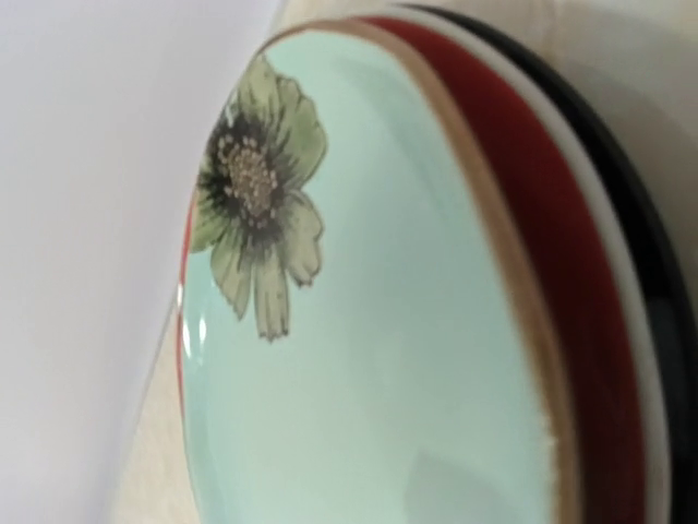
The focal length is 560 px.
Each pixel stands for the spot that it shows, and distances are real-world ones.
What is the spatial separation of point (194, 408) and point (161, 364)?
0.620 feet

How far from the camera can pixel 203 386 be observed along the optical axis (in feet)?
0.707

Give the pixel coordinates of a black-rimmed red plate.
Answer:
(589,274)

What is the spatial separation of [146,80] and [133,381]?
0.322m

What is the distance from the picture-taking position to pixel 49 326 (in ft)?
1.350

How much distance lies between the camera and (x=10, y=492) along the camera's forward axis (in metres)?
0.595

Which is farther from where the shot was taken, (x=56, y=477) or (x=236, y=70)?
(x=56, y=477)

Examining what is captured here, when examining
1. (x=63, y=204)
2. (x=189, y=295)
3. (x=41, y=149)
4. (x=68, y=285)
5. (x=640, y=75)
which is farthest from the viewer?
(x=68, y=285)

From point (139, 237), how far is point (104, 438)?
12.47 inches

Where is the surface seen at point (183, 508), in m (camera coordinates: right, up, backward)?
(-0.112, -0.172, -0.363)

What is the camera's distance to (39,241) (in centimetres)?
34.6

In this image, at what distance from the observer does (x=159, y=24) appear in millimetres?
271

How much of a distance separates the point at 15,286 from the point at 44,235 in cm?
5.5

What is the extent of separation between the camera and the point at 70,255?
1.203 feet

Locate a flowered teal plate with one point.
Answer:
[381,328]

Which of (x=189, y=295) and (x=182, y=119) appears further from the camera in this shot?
(x=182, y=119)

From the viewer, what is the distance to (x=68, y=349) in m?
0.441

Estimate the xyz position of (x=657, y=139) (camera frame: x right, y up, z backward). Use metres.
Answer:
(0.065, 0.025, -0.104)

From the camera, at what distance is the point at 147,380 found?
1.417ft
